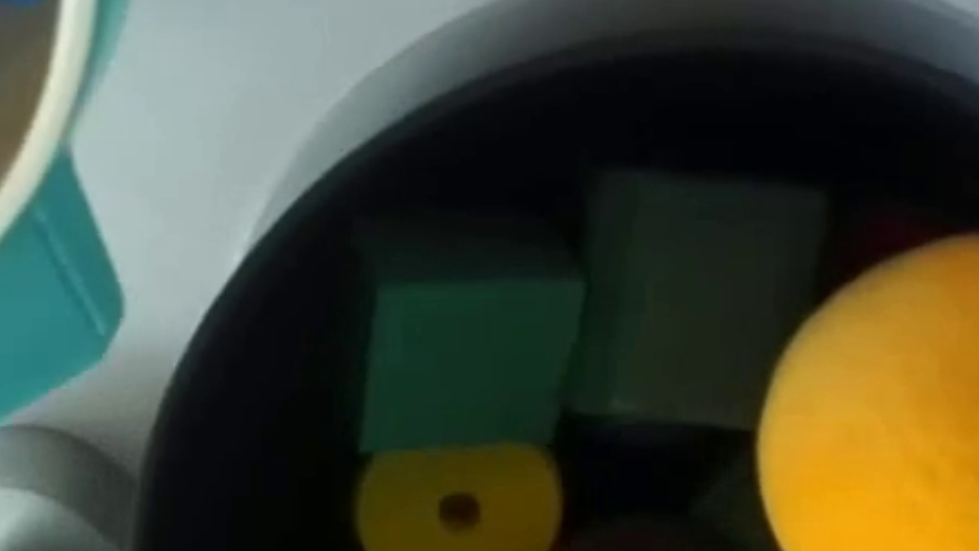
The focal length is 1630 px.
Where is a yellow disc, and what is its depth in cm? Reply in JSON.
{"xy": [460, 507], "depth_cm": 28.1}
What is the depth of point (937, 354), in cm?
21.9
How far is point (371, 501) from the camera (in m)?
0.279
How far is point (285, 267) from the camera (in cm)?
23.7
